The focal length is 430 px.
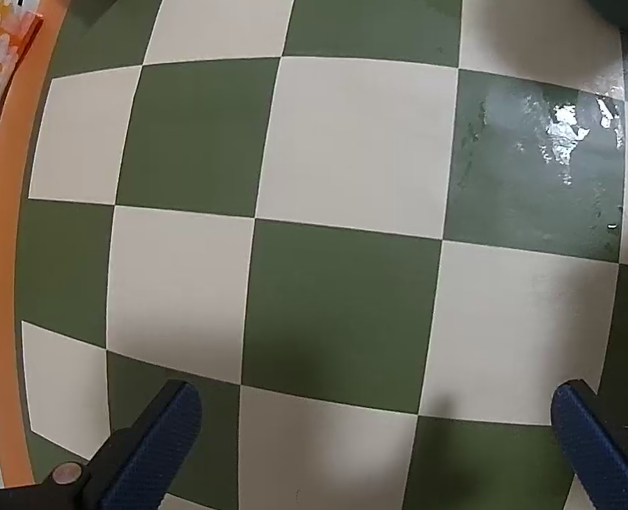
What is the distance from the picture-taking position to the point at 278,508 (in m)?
0.187

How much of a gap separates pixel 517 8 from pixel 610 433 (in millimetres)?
184

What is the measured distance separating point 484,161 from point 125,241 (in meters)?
0.175

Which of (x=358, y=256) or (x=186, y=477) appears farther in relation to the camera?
(x=186, y=477)

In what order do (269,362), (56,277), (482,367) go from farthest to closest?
(56,277) > (269,362) > (482,367)

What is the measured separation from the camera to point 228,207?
19.1 centimetres

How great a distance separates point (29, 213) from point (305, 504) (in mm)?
229

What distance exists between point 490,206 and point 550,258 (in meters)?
0.034

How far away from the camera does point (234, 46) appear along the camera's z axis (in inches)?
7.54

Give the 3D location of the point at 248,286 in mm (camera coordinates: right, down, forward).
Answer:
(-29, 14, 188)

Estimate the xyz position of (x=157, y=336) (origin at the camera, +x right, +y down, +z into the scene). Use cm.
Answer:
(-7.9, 4.0, 20.0)

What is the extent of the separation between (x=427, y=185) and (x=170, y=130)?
0.127m

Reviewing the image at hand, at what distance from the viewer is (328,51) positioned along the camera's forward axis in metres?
0.181

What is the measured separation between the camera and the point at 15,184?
0.227m

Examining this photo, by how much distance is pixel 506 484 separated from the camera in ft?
0.530

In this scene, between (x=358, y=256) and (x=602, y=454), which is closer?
(x=602, y=454)

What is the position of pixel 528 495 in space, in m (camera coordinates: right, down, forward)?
(0.097, 0.115, 0.159)

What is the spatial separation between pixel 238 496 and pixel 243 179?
0.514 ft

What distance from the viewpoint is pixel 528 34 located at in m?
0.159

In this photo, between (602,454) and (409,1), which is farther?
(409,1)

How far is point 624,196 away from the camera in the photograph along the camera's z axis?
5.91 inches

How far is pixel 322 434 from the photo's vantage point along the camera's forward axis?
181 millimetres

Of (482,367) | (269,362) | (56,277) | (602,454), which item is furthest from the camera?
(56,277)
